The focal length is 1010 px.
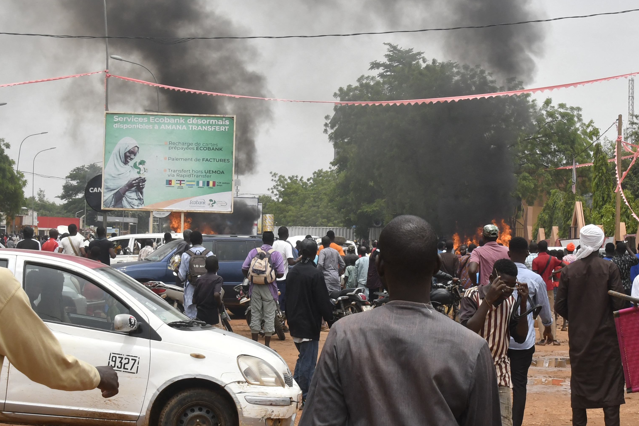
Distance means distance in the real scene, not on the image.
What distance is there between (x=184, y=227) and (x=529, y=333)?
21685 mm

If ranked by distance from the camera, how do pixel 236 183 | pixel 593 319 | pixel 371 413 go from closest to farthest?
pixel 371 413
pixel 593 319
pixel 236 183

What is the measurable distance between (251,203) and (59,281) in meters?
36.5

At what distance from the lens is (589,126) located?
51.2 meters

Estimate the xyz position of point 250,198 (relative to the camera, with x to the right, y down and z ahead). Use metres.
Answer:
(-3.12, -0.68, 46.09)

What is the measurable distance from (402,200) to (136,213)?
13813 millimetres

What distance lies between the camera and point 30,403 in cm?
777

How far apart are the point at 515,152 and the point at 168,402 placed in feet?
130

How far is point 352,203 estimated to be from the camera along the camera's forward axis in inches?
2373

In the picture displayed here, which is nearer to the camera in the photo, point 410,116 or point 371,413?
point 371,413

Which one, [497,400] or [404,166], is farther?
[404,166]

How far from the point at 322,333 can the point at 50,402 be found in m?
14.3

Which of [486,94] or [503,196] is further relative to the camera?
[503,196]

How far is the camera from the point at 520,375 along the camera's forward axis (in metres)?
8.40

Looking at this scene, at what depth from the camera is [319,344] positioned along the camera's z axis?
15.2m

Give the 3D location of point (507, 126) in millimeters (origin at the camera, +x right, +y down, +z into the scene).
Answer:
(7693, -3526, 40706)

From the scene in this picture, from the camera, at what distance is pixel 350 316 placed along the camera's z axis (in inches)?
109

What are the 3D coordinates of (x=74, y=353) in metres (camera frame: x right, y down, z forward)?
(-1.82, 1.05, 7.65)

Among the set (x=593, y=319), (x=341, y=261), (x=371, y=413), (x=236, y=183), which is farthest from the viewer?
(x=236, y=183)

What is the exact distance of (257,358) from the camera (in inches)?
312

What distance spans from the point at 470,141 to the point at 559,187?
1277 centimetres

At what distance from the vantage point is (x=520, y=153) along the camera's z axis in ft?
155

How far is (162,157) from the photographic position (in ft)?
86.2
